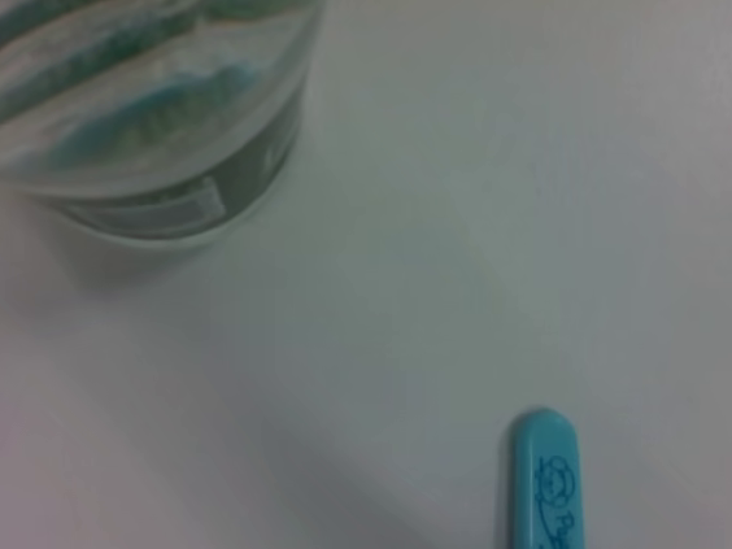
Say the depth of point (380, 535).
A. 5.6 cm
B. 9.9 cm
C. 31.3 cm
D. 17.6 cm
D
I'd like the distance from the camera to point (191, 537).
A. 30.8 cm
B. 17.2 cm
B
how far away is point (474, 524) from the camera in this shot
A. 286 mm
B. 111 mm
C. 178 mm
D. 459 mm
C
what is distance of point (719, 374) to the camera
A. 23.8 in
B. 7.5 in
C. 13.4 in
B
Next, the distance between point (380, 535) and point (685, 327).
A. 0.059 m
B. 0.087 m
B
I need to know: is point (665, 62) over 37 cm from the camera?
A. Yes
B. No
B
